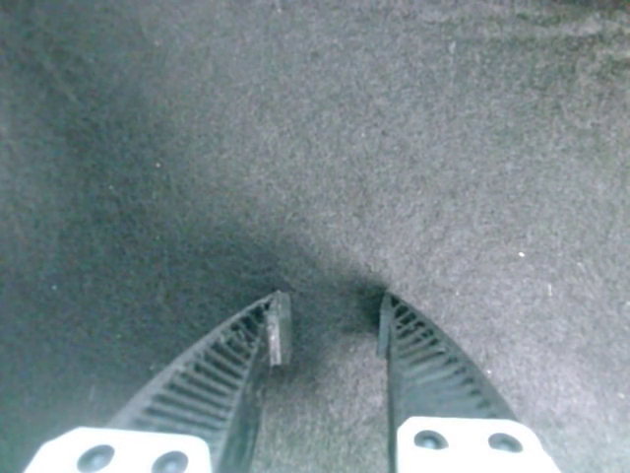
What's the camera's distance to the point at [342, 389]? A rough figure will do. Spell it out.
=> thirteen centimetres
Say the depth of the point at [454, 222]. A rough figure will do. Spell it out.
=> thirteen centimetres
If I'm looking through this camera, how far away is the point at [222, 163]? A rough figure will do. Spell it out.
=> thirteen centimetres
In this picture, how far from the camera is the point at [438, 114]? A rough figure will do. Spell it out.
=> thirteen centimetres
Find the distance between the point at [549, 259] and the camera. A rough figure will do. Spell it out.
=> thirteen centimetres
Give me the direct distance from the point at [438, 114] to the point at [222, 163]. A rough figure will do. Spell it out.
=> six centimetres
